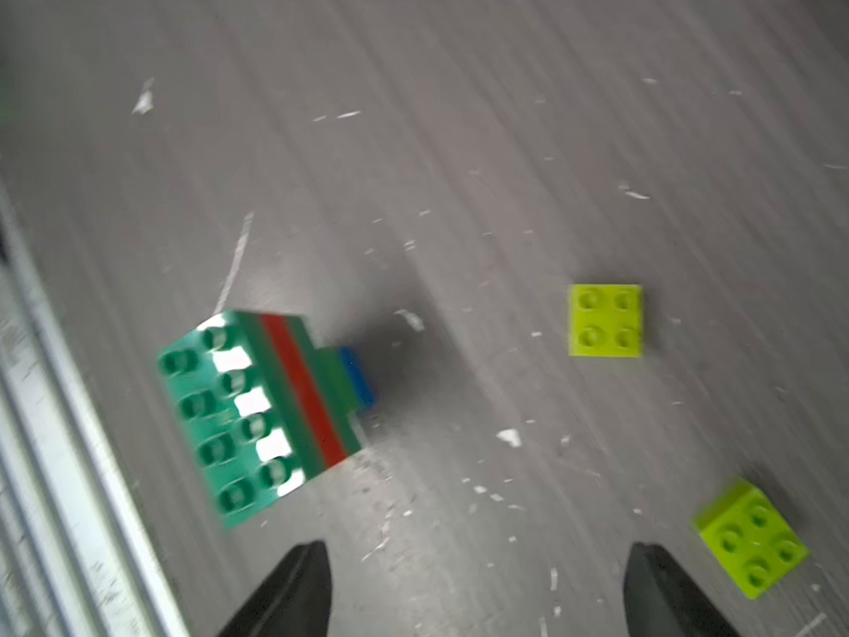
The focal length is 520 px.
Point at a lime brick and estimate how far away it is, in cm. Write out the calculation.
Pixel: (747, 534)
Edge pixels: (720, 561), (779, 514)
Apparent size = √((779 − 720)² + (561 − 514)²) = 75 px
True size ≈ 3.1 cm
Depth = focal length × true size ÷ apparent size = 520 × 3.1 ÷ 75 = 21.5 cm
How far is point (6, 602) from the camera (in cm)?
28.5
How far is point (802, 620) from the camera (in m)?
0.231
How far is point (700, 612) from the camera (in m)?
0.075
